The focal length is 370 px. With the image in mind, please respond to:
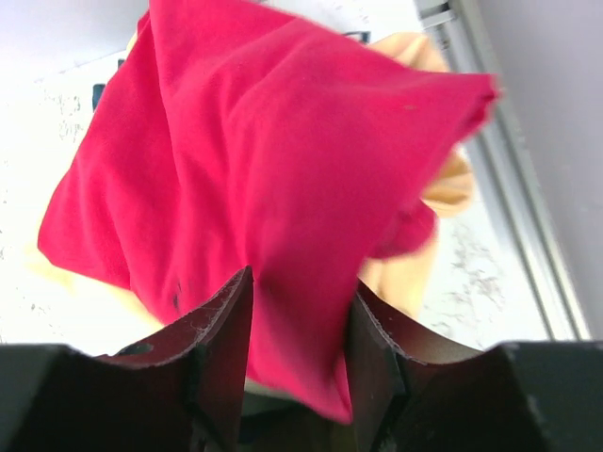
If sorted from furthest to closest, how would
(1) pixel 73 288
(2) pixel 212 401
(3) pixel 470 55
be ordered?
1. (3) pixel 470 55
2. (1) pixel 73 288
3. (2) pixel 212 401

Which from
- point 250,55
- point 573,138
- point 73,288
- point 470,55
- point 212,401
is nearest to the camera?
point 212,401

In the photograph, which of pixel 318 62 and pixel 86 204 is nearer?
pixel 318 62

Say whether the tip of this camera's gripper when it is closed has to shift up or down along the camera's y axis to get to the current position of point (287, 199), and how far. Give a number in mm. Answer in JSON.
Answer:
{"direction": "up", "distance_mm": 31}

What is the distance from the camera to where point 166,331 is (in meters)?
0.087

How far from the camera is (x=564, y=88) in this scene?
11.40 inches

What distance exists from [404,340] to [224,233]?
0.343ft

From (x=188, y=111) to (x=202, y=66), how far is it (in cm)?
2.7

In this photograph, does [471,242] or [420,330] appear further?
[471,242]

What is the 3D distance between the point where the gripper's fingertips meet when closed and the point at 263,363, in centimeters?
3.7

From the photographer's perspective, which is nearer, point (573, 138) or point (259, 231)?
point (259, 231)

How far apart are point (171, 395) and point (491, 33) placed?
0.425 m

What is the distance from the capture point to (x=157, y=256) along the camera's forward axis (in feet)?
0.585

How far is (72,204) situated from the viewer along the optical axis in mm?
199

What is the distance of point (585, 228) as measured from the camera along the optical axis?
0.316 metres

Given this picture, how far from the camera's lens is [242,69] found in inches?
6.29

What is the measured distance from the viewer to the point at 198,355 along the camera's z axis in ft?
0.230

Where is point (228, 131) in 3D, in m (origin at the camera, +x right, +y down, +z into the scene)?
(-0.030, -0.041, 0.158)

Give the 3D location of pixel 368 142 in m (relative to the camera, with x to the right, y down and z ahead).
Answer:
(0.024, -0.029, 0.127)

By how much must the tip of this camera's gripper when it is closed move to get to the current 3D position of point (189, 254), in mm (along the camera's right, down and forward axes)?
(-48, -8, 18)

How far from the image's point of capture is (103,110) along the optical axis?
0.637 ft

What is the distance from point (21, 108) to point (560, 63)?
486mm

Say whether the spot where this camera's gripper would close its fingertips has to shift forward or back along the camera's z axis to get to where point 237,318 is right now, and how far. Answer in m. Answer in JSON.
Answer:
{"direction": "back", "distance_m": 0.041}

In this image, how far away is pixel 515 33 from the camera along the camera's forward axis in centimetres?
32.5

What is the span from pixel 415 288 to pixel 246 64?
159 millimetres

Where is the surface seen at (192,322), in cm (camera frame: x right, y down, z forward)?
(-2.7, 2.4, 9.3)

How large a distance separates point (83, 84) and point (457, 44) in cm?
37.4
